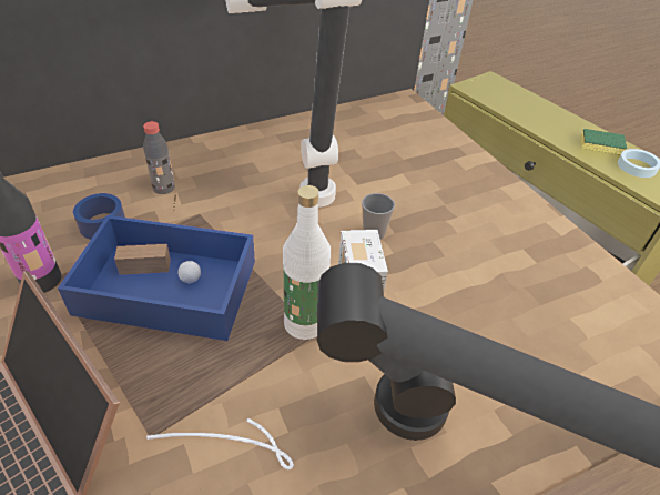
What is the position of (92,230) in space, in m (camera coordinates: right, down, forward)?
(-0.493, -0.036, 1.086)

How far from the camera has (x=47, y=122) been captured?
1210 millimetres

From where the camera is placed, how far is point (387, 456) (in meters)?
0.806

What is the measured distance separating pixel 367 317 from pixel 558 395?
235mm

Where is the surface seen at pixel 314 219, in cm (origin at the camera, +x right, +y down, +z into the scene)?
(-2.3, -4.2, 78.9)

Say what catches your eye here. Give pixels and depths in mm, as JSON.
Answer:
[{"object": "cup", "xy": [377, 206], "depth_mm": 1148}, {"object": "block", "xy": [142, 259], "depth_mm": 1011}, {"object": "bottle", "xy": [14, 223], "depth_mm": 875}]

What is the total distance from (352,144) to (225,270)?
54.1 centimetres

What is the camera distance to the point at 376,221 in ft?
3.609

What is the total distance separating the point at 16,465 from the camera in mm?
746

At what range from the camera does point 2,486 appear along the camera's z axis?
0.724 meters

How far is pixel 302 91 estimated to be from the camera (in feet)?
4.830

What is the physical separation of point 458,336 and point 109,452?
21.25 inches

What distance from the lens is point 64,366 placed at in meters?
0.731

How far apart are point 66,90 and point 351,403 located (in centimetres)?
93.2

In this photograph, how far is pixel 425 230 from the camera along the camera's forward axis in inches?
46.44
